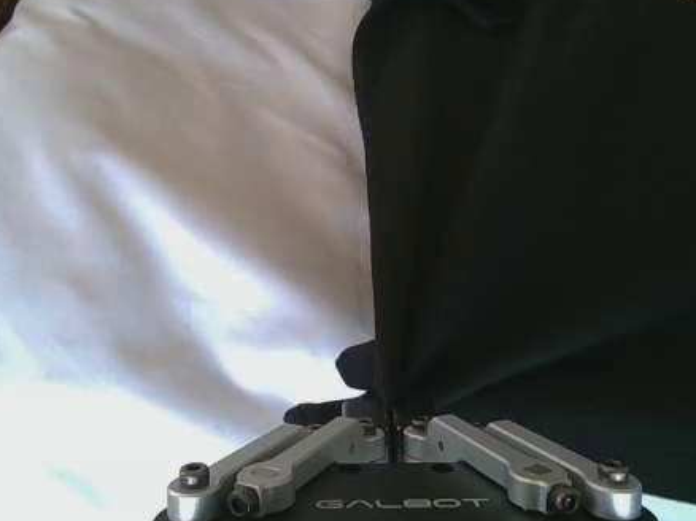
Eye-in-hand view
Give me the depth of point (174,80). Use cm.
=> Depth: 33.4 cm.
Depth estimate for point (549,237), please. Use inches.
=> Point (549,237) sits about 12.2 in away.
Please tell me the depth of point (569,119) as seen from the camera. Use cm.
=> Point (569,119) sits about 36.1 cm away.
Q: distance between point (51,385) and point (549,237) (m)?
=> About 0.229 m, straight-line.
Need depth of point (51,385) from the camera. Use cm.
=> 22.2 cm or so.
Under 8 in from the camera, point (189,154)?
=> nope
